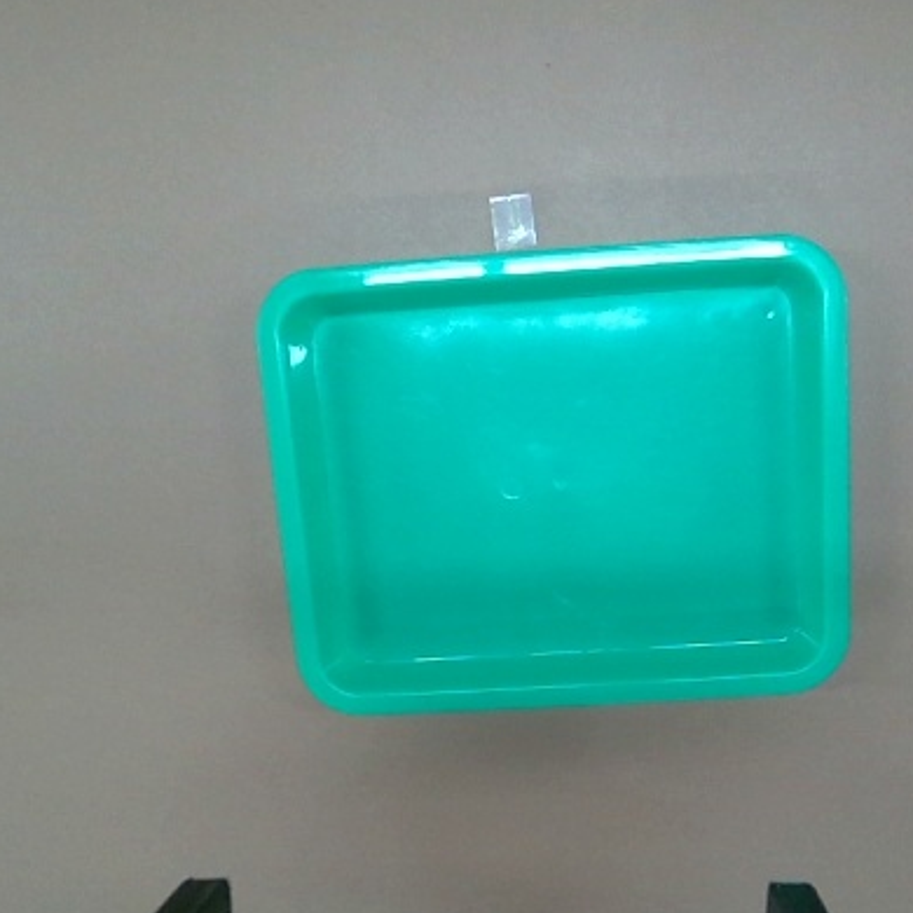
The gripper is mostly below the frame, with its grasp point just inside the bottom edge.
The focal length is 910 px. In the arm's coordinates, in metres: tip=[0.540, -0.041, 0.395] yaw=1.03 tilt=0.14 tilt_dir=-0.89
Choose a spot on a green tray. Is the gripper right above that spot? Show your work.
Green tray: pixel (560, 467)
Going straight down, the gripper lands at: (573, 518)
Offset right in the image ≈ -0.007 m
Offset up in the image ≈ 0.032 m
Image right, in the arm's axes = (cos(yaw), sin(yaw)) = (cos(1.03), sin(1.03)) = (0.515, 0.857)
Image up, in the arm's axes = (-sin(yaw), cos(yaw)) = (-0.857, 0.515)
Move = offset right · image right + offset up · image up = -0.007 · (0.515, 0.857) + 0.032 · (-0.857, 0.515) = (-0.031, 0.010) m
Target = tip + move = (0.540, -0.041) + (-0.031, 0.010) = (0.509, -0.031) m
Distance to move = √((-0.031)² + 0.010²) = 0.033 m
Lined up (within 0.02 m)? 0.033 ≥ 0.02, so no
